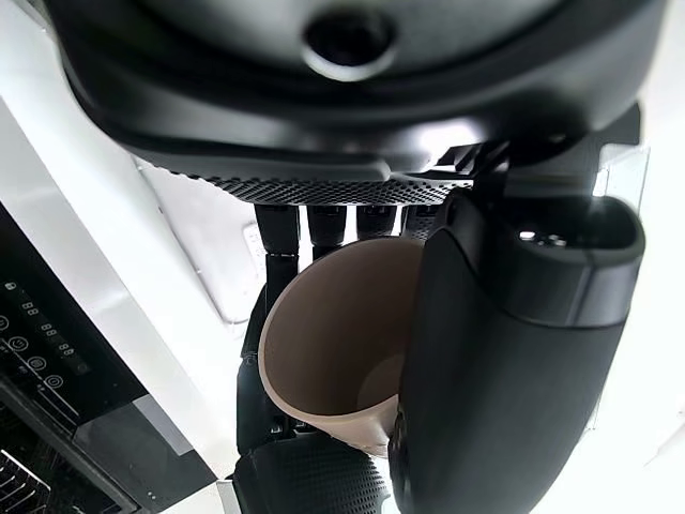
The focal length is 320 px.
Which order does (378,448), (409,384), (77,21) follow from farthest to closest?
(378,448), (409,384), (77,21)

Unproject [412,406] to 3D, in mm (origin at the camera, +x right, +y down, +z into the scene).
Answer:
(14, 33, 80)

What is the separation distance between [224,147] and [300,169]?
1.4 cm

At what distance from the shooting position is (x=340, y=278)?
0.133 meters

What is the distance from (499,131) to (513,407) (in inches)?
1.99

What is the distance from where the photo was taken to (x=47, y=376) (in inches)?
13.31

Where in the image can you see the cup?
(343, 333)

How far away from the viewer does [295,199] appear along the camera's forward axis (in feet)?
0.320

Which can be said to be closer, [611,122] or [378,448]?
[611,122]

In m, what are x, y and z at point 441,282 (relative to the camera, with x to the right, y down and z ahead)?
(0.019, 0.003, 0.072)

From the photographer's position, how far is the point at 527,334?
0.056 meters

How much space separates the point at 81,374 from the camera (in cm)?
35.0

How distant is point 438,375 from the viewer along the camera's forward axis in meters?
0.071

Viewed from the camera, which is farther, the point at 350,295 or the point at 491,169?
the point at 350,295

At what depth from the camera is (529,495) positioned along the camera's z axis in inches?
2.98

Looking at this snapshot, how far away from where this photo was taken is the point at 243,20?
0.041 meters

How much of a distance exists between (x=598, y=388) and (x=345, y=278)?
89 mm

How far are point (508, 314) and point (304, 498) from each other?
0.125m
